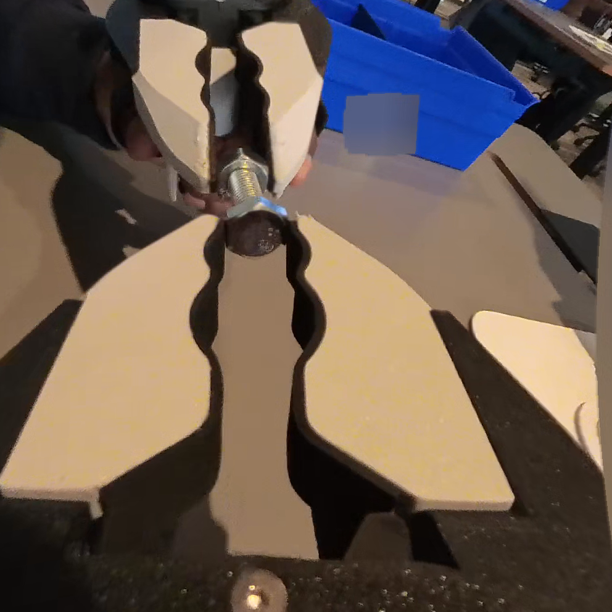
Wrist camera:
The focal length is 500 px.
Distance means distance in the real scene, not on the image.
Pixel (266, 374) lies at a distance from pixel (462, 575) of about 21.3 centimeters.
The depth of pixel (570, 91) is 274.9 centimeters.
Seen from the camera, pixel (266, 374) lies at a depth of 26.8 centimeters.
